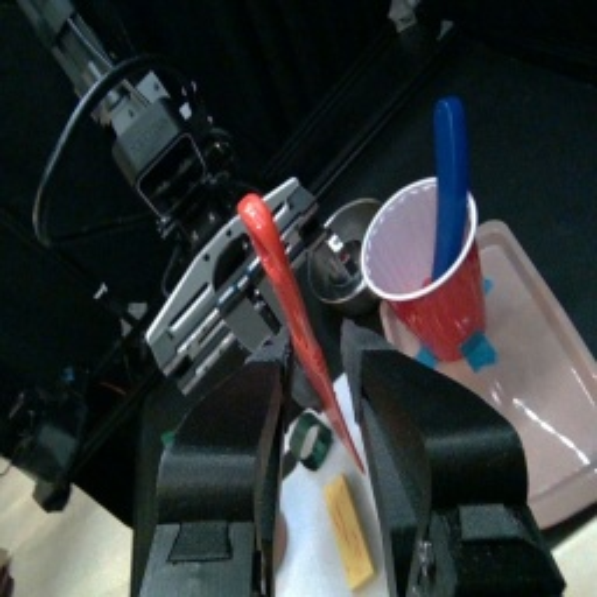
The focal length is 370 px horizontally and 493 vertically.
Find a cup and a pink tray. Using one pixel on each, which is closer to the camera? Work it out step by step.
Cup: pixel (399, 246), depth: about 35.5 cm
Pink tray: pixel (544, 376), depth: about 30.0 cm
Compare the depths: 30.0 < 35.5
Closer: pink tray
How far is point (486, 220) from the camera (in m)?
0.401
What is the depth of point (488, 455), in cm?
7.2
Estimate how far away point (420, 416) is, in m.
0.079
